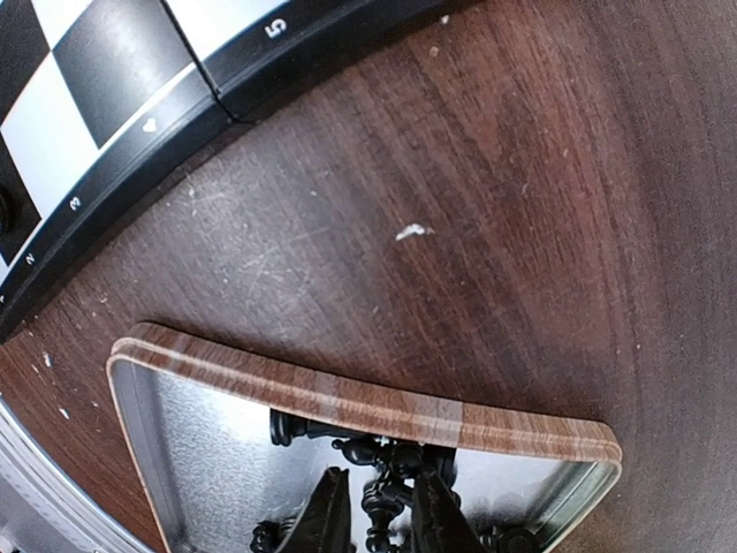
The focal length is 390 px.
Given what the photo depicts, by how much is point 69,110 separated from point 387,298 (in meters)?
0.09

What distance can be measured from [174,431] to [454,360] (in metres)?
0.10

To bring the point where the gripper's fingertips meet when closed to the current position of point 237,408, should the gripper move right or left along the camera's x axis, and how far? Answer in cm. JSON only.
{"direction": "left", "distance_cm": 4.6}

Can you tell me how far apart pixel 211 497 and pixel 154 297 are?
98 millimetres

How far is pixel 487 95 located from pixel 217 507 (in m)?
0.18

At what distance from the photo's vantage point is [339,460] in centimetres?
12.1

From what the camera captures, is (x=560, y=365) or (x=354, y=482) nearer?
(x=560, y=365)

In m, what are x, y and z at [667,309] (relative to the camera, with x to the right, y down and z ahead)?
(0.084, 0.010, 0.091)

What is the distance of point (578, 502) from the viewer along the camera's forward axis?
0.11 metres

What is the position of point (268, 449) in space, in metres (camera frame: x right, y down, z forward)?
(-0.036, 0.061, 0.123)

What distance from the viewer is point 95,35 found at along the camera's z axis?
0.197 feet

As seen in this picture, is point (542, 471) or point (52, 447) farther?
point (52, 447)

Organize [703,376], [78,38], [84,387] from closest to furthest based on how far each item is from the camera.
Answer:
[78,38] < [703,376] < [84,387]

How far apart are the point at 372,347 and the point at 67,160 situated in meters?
0.09

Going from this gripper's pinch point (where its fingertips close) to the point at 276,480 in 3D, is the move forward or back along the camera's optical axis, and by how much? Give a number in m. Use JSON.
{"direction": "forward", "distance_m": 0.038}

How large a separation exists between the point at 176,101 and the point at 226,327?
6.3 cm

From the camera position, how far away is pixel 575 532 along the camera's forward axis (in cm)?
13.6

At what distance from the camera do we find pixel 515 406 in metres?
0.11

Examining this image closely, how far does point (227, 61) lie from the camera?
0.06 meters

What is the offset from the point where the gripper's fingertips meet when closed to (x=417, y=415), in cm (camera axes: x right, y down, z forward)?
(0.9, -1.9, 0.2)

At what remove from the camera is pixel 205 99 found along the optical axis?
66mm

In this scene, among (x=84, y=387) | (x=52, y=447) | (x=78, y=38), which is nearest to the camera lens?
(x=78, y=38)

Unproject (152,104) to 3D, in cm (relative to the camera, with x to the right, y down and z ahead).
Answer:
(-4.6, -3.5, 6.6)

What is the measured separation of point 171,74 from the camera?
0.209 feet

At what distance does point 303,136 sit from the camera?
0.08 metres

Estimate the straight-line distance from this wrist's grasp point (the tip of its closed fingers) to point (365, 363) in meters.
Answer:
0.03
